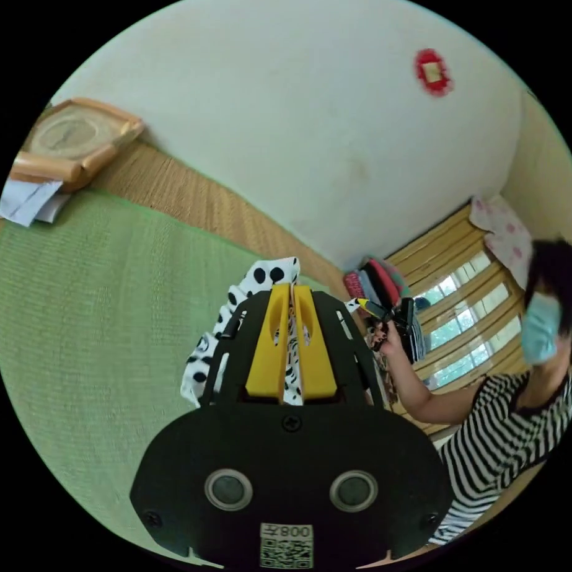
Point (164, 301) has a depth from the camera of 9.0 in.
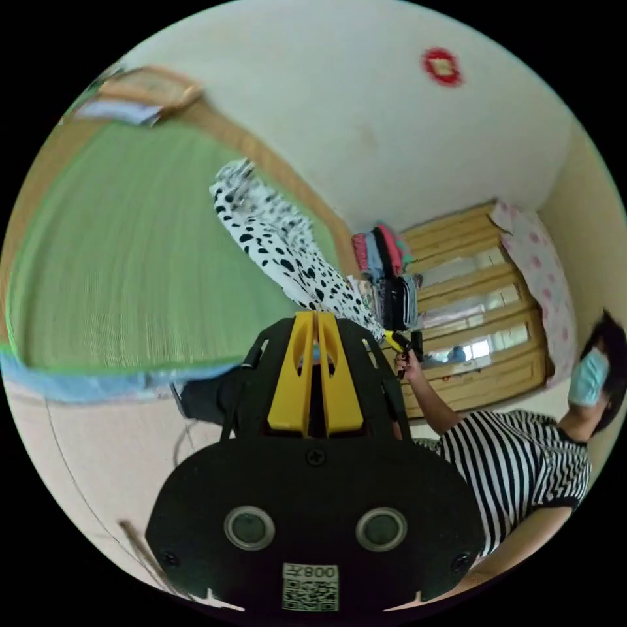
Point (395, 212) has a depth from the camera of 51.7 in.
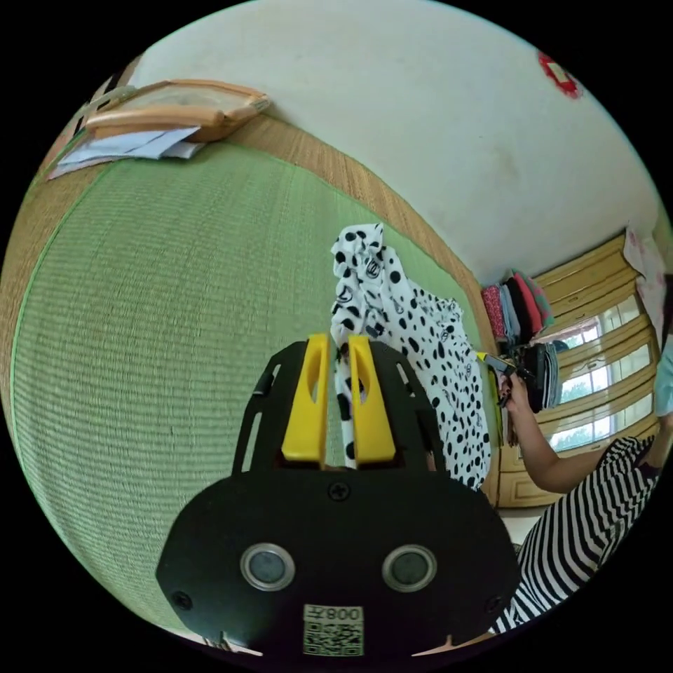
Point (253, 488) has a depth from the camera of 1.8 in.
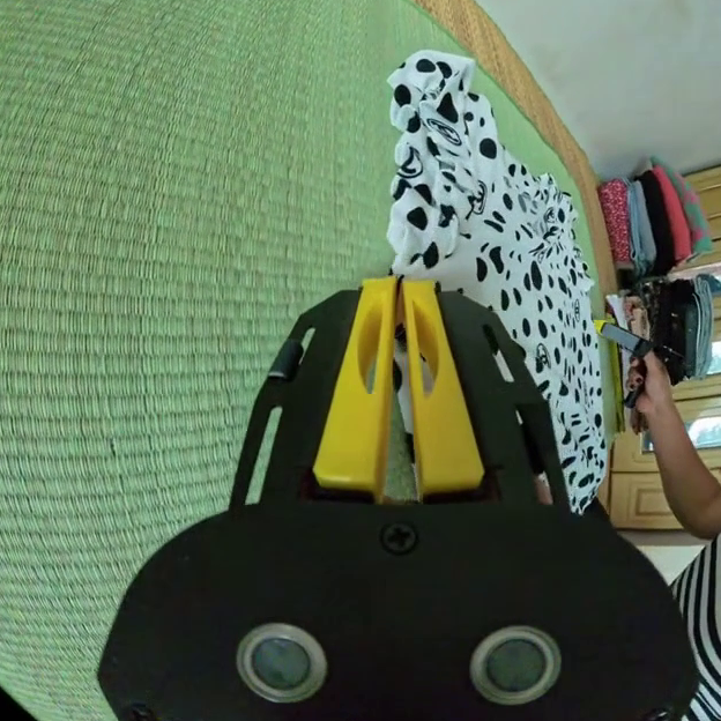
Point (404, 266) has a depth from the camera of 7.8 in.
